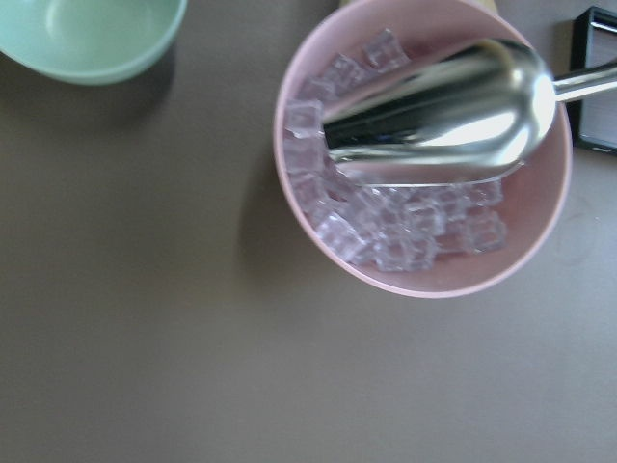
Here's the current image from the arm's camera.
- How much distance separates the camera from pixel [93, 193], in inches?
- 14 inches.
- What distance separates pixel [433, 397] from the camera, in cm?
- 39 centimeters.
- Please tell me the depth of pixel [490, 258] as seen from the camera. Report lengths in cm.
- 34 centimeters.
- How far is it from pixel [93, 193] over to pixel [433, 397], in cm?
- 33 centimeters.
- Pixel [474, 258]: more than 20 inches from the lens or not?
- No.
